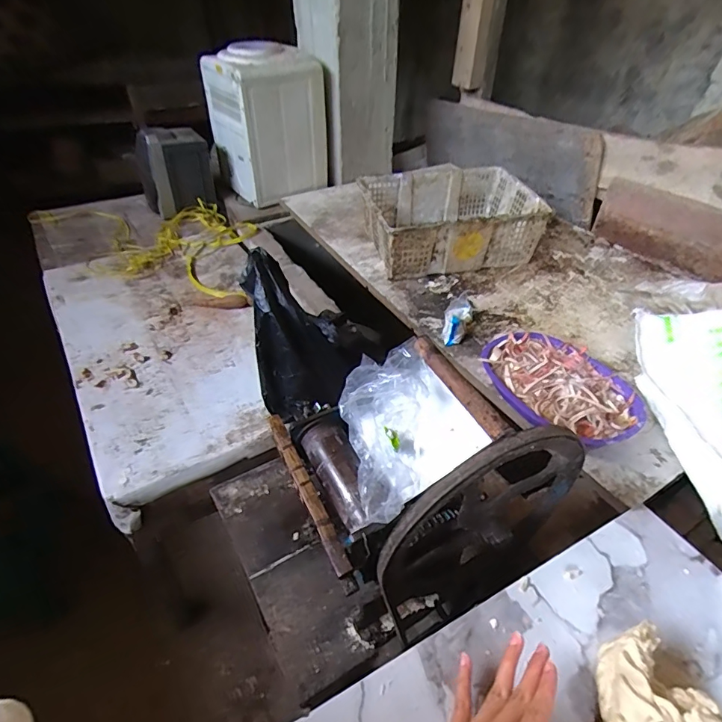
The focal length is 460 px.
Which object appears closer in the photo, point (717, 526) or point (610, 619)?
point (610, 619)

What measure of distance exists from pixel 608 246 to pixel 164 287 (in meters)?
1.315

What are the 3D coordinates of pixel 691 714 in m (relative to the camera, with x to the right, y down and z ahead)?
(0.233, 0.249, 0.323)

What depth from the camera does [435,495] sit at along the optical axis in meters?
0.404

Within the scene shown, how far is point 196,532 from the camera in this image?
4.203ft

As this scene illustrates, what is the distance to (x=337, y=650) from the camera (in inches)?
23.78

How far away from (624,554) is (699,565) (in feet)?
0.233

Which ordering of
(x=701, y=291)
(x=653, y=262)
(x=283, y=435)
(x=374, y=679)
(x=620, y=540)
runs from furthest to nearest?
(x=653, y=262)
(x=701, y=291)
(x=283, y=435)
(x=620, y=540)
(x=374, y=679)

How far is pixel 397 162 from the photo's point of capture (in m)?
2.069

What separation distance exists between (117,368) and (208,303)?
0.962 feet

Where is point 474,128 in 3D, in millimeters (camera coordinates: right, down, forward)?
(431, -878, 1732)

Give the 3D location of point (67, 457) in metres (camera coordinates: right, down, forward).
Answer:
(-0.757, 0.250, 1.181)

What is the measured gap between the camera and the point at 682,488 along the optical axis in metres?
0.897

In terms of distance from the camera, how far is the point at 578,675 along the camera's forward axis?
1.276ft

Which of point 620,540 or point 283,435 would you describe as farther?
point 283,435

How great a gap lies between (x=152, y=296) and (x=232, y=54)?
2.692 ft

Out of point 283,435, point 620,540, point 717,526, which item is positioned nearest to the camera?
point 620,540

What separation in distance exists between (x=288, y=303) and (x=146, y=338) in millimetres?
474

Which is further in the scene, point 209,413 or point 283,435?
point 209,413

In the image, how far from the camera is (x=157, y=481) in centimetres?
81.9

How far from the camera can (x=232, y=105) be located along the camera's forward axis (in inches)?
57.82

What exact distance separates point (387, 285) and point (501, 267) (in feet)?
1.132

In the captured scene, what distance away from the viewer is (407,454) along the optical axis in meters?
0.548
